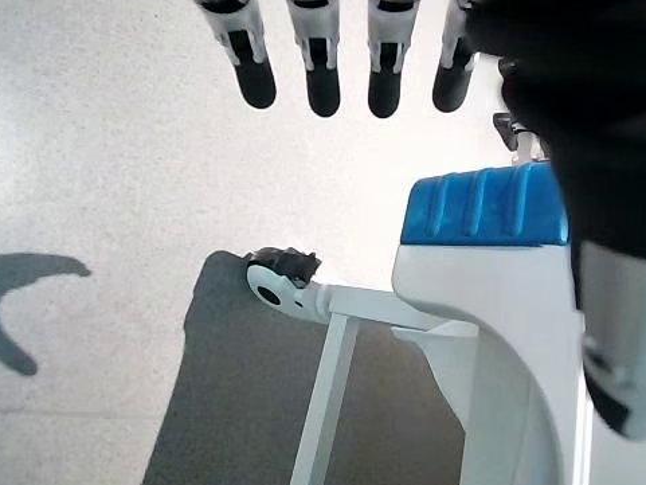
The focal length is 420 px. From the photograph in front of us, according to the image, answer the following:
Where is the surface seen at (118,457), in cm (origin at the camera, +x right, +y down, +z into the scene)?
(-22.6, 24.2, 49.5)

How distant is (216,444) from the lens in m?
0.564

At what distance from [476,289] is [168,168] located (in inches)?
18.12

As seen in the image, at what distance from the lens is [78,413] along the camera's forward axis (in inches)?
18.87

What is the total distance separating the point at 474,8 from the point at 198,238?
55.8cm

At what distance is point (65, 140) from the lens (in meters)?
0.503

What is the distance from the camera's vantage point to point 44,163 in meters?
0.490

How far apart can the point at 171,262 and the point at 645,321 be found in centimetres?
55.0

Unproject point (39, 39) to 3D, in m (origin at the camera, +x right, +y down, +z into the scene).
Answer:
(-0.306, -0.221, 0.499)

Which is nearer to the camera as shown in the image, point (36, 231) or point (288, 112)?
point (36, 231)

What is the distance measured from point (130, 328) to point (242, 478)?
0.254 metres

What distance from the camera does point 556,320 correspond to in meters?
0.191

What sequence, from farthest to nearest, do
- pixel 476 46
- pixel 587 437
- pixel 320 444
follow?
1. pixel 320 444
2. pixel 587 437
3. pixel 476 46

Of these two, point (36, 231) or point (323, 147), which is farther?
point (323, 147)

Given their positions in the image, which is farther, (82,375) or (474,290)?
(82,375)

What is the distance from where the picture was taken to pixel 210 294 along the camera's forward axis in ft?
1.915

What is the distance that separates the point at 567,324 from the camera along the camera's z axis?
188mm

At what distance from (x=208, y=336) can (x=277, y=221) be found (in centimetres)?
20.0

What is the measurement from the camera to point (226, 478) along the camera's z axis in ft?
1.856

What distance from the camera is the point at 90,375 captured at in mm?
489

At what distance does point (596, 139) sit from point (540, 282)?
172 millimetres

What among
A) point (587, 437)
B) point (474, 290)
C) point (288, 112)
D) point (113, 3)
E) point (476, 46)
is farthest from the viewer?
point (288, 112)

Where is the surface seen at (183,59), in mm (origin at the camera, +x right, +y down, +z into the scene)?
(-185, -246, 597)
